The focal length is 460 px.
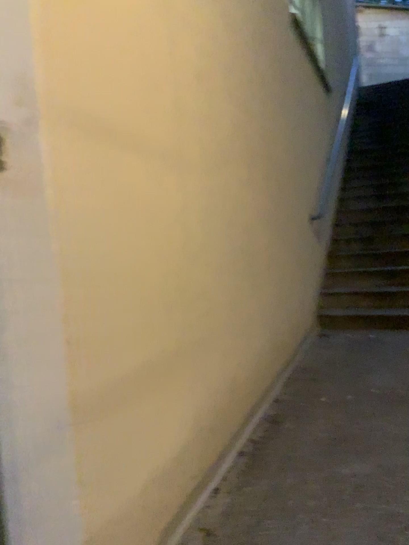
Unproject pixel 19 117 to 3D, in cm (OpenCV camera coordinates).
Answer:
(-43, -35, 106)

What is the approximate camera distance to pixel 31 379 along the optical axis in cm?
110

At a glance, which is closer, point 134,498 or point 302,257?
point 134,498

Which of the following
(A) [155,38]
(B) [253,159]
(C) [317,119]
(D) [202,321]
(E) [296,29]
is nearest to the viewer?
(A) [155,38]

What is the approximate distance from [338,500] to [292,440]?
46 cm

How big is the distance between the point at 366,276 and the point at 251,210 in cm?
279

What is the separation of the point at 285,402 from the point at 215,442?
764 mm

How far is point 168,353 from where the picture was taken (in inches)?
58.6

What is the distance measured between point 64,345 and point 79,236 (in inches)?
10.2

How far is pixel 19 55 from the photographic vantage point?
1050mm

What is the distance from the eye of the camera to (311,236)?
4207mm

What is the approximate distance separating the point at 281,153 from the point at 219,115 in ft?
3.76

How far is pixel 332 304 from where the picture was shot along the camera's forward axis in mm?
4402

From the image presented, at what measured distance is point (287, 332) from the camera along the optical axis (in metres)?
3.07

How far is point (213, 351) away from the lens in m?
1.84

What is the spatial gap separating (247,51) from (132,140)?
147 centimetres

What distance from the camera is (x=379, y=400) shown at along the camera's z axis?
2.37 metres

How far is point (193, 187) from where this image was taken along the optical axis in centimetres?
175

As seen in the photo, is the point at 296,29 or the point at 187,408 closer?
the point at 187,408

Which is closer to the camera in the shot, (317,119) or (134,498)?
(134,498)

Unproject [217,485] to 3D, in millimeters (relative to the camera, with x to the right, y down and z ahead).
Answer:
(51, 819, 1713)

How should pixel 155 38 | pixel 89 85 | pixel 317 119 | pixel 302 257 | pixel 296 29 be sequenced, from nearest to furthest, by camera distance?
pixel 89 85, pixel 155 38, pixel 302 257, pixel 296 29, pixel 317 119

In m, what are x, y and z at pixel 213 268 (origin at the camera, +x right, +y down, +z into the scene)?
(0.04, 0.01, 1.89)
